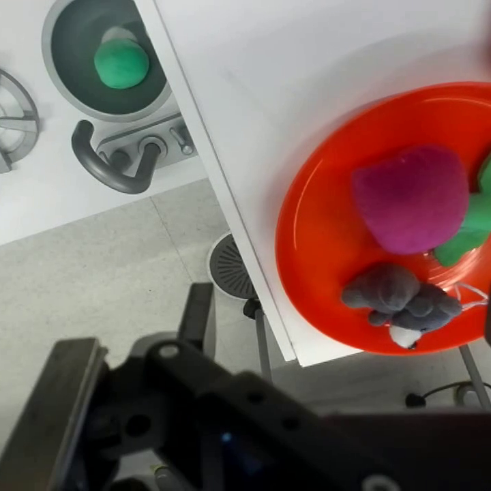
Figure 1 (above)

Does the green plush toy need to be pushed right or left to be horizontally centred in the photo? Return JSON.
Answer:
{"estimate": "right"}
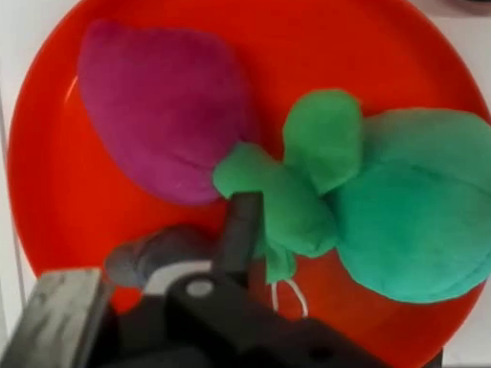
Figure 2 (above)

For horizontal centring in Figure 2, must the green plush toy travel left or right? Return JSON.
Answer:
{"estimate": "left"}
